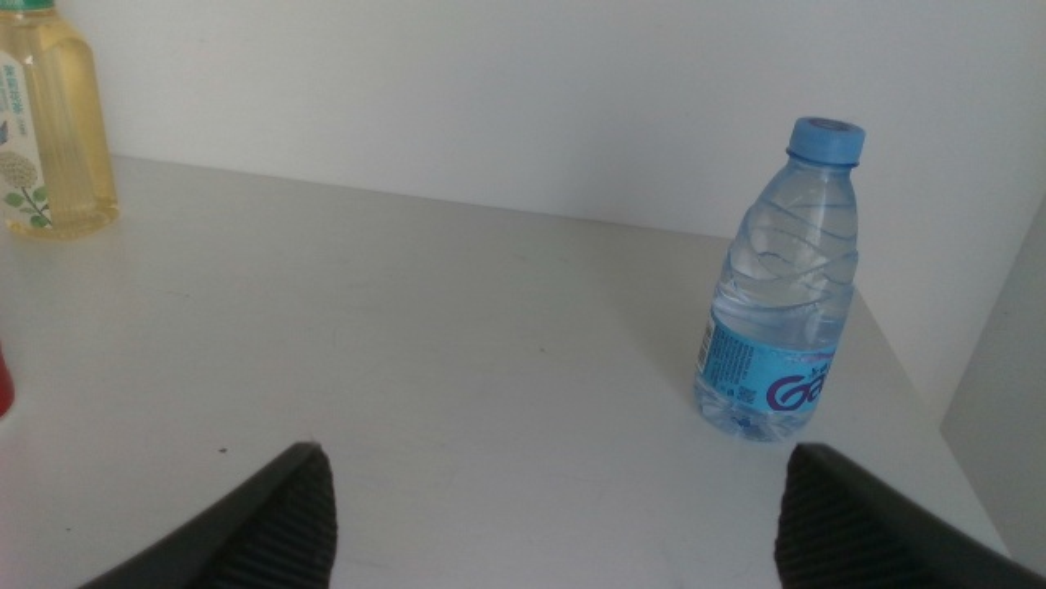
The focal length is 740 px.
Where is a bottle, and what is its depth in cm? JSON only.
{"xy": [790, 264], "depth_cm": 34.4}
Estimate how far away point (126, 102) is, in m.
0.644
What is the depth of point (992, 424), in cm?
59.7
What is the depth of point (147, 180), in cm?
63.5
